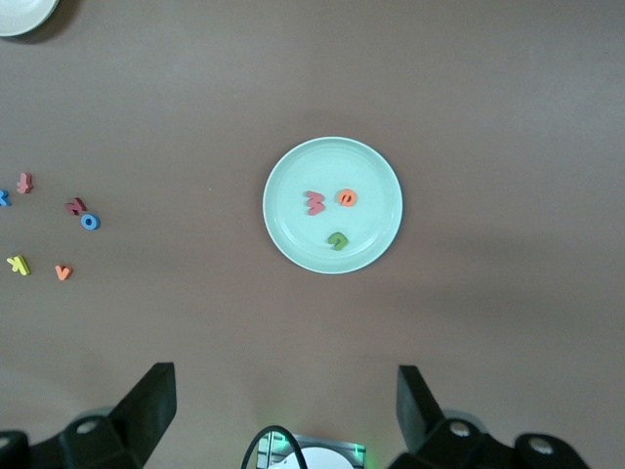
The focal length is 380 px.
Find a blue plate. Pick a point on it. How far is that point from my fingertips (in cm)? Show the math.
Where the fingertips would meet: pixel (290, 373), depth ≈ 16.4 cm
Blue plate: pixel (326, 165), depth ≈ 54.1 cm
Forward = object depth - fingertip depth = 54.1 - 16.4 = 37.7 cm
Right of the fingertips ≈ 2.8 cm
Down from the fingertips ≈ -16.0 cm
Total distance = √(forward² + right² + down²) = √(37.7² + 2.8² + (-16.0)²) = 41.1 cm
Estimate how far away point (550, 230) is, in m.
0.55
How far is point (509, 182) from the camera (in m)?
0.53
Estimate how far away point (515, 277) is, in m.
0.57
